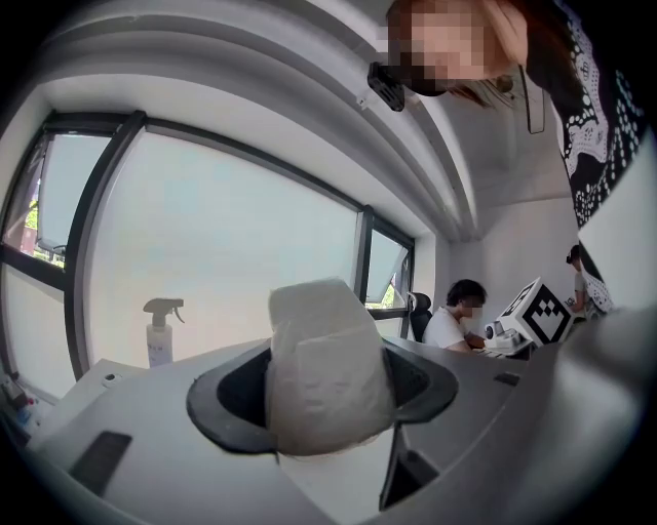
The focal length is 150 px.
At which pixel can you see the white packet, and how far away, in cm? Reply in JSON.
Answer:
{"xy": [326, 345], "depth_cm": 8.5}

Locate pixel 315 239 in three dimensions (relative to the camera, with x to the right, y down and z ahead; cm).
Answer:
(-7.3, -15.2, 101.6)

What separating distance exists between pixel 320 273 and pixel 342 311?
93.2cm

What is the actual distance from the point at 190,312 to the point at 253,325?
31.8 cm

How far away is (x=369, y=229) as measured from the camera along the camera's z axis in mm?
1224

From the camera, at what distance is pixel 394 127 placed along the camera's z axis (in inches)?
26.24

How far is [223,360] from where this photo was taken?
0.067 m

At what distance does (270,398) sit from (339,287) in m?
0.084

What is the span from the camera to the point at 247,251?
754mm

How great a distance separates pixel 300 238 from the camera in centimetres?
94.6

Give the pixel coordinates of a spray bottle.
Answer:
[158, 333]

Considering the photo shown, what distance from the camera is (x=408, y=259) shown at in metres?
1.728

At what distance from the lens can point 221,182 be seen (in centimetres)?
67.0

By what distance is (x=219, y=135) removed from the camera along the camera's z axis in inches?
23.18

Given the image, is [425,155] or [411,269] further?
[411,269]

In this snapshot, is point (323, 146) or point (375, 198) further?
point (375, 198)

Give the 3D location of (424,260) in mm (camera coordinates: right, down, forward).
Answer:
(1116, -16, 1601)

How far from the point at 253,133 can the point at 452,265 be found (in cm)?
292.6

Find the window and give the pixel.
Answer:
(226, 237)

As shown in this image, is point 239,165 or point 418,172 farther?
point 418,172
